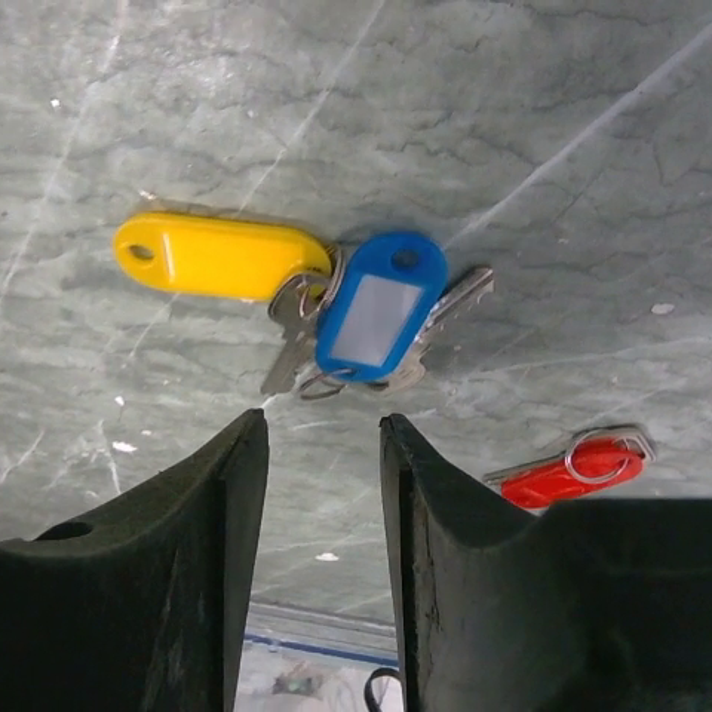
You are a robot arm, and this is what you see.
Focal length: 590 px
Cropping steadily from the right border, which object starts losing pixels first: the silver key seen at (465,295) or the yellow key seen at (168,251)?
A: the silver key
B: the yellow key
A

In a mirror-image copy of the picture, is the yellow key seen at (168,251) farther left than the silver key seen at (465,295)?
A: no
B: yes
A

Ranked by vertical place in the image, with rank 1 nearest the top edge, which of the red tag seen at (604,460) or the blue tag seen at (396,275) has the lower-numbered rank?
A: the red tag
B: the blue tag
B

If we keep only the pixel columns to the right of the red tag seen at (604,460)'s center, is the blue tag seen at (396,275)'s center kept?
A: yes
B: no
B

Which side should I shove the red tag seen at (604,460) from, right or left, so it slides out of the frame across the closer side edge?
A: left
B: right
A

